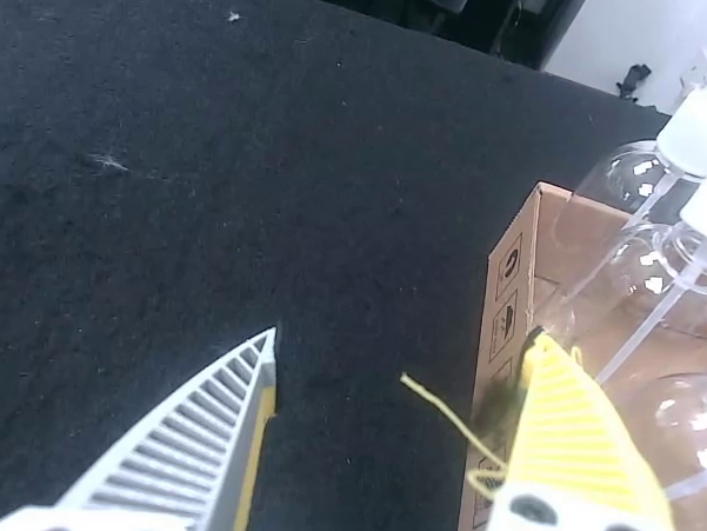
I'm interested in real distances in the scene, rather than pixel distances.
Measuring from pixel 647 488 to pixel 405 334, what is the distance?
14.6cm

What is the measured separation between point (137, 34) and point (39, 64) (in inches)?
2.23

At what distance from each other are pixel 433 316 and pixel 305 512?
0.10 metres

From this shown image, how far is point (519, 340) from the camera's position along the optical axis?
0.19 meters

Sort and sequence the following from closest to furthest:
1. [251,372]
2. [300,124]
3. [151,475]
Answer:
[151,475] < [251,372] < [300,124]

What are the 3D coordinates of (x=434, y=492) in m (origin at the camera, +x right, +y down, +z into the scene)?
(0.029, 0.081, 0.193)

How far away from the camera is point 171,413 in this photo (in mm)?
91

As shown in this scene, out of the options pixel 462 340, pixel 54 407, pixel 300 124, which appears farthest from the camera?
pixel 300 124

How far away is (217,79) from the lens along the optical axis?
29.7cm

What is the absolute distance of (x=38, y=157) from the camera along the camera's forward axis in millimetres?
236

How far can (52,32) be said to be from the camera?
288 millimetres

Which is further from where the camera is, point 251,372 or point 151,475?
point 251,372

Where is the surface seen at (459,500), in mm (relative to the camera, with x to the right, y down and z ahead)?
(38, 84, 194)

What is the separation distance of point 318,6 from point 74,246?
0.24 m

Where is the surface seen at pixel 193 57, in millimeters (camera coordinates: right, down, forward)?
(-91, -119, 303)

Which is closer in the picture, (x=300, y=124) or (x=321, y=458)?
(x=321, y=458)

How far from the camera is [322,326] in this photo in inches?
8.72

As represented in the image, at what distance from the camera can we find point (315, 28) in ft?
1.14

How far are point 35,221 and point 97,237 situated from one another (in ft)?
0.08

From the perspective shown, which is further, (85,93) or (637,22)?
(637,22)

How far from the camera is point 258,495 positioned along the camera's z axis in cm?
17.9

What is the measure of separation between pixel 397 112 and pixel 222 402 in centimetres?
25.5

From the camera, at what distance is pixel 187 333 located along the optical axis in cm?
20.5
